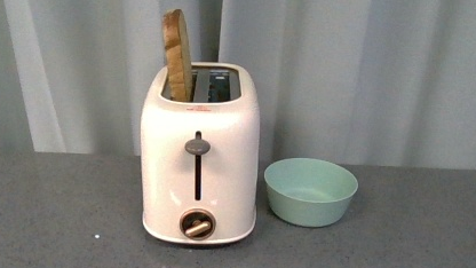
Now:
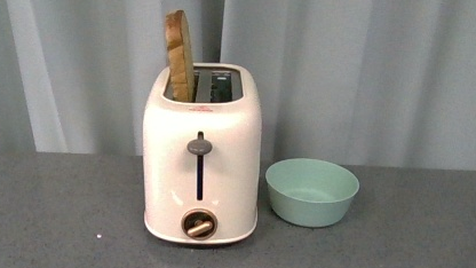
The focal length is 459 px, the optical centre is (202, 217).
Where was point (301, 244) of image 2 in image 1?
[300, 244]
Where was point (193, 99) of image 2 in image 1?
[191, 98]
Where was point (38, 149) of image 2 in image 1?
[36, 149]
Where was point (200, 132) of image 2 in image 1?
[198, 132]
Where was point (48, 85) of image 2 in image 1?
[46, 85]
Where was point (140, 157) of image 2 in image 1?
[138, 157]
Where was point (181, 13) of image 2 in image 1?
[179, 12]
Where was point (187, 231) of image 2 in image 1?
[185, 232]
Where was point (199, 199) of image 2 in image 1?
[197, 199]
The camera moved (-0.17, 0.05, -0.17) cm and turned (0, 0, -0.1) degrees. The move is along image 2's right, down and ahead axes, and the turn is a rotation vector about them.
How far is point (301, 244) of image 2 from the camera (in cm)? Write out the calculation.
Same point in image 1: (300, 244)
Lens distortion: small
Corrected for the turn = (300, 244) rotated by (0, 0, 0.1) degrees = (300, 244)
Disparity in x = 300 - 301 = -1 px, too small to triangulate
Depth by eye ~ 54.9 cm
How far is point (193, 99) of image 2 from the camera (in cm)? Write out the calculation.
Same point in image 1: (191, 98)
Lens distortion: small
Corrected for the turn = (191, 98) rotated by (0, 0, 0.1) degrees = (191, 98)
Disparity in x = 191 - 193 = -2 px, too small to triangulate
Depth by eye ~ 52.5 cm
